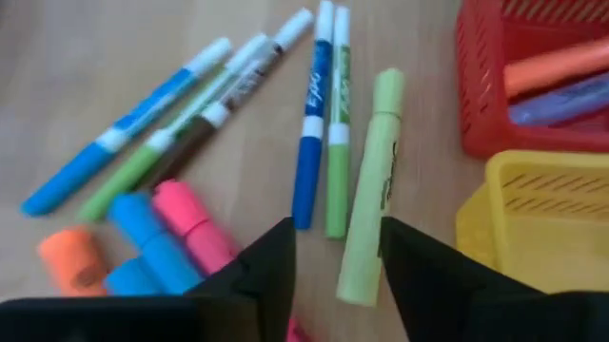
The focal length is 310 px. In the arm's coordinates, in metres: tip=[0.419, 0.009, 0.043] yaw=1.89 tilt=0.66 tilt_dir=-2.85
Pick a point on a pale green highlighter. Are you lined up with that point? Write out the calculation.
Pale green highlighter: pixel (370, 199)
Where the gripper would land if it went straight down: (324, 241)
Gap right in the image ≈ 0.021 m
Gap up in the image ≈ 0.019 m
Image right, in the arm's axes = (cos(yaw), sin(yaw)) = (cos(1.89), sin(1.89)) = (-0.314, 0.949)
Image up, in the arm's axes = (-sin(yaw), cos(yaw)) = (-0.949, -0.314)
Move = gap right · image right + gap up · image up = 0.021 · (-0.314, 0.949) + 0.019 · (-0.949, -0.314) = (-0.025, 0.014) m
Target = tip + move = (0.419, 0.009) + (-0.025, 0.014) = (0.394, 0.023) m
Length of the move = √((-0.025)² + 0.014²) = 0.029 m
Lined up (within 0.02 m)? 0.029 ≥ 0.02, so no
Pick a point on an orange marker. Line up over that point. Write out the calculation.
Orange marker: pixel (558, 65)
Where the gripper would land if it went straight down: (324, 241)
Gap right in the image ≈ 0.123 m
Gap up in the image ≈ 0.090 m
Image right, in the arm's axes = (cos(yaw), sin(yaw)) = (cos(1.89), sin(1.89)) = (-0.314, 0.949)
Image up, in the arm's axes = (-sin(yaw), cos(yaw)) = (-0.949, -0.314)
Move = gap right · image right + gap up · image up = 0.123 · (-0.314, 0.949) + 0.090 · (-0.949, -0.314) = (-0.124, 0.088) m
Target = tip + move = (0.419, 0.009) + (-0.124, 0.088) = (0.295, 0.097) m
Length of the move = √((-0.124)² + 0.088²) = 0.152 m
Lined up before the move (within 0.02 m)? 0.152 ≥ 0.02, so no
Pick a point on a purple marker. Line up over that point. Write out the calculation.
Purple marker: pixel (561, 100)
Where the gripper would land if it went straight down: (324, 241)
Gap right in the image ≈ 0.124 m
Gap up in the image ≈ 0.071 m
Image right, in the arm's axes = (cos(yaw), sin(yaw)) = (cos(1.89), sin(1.89)) = (-0.314, 0.949)
Image up, in the arm's axes = (-sin(yaw), cos(yaw)) = (-0.949, -0.314)
Move = gap right · image right + gap up · image up = 0.124 · (-0.314, 0.949) + 0.071 · (-0.949, -0.314) = (-0.106, 0.095) m
Target = tip + move = (0.419, 0.009) + (-0.106, 0.095) = (0.313, 0.104) m
Length of the move = √((-0.106)² + 0.095²) = 0.142 m
Lined up before the move (within 0.02 m)? 0.142 ≥ 0.02, so no
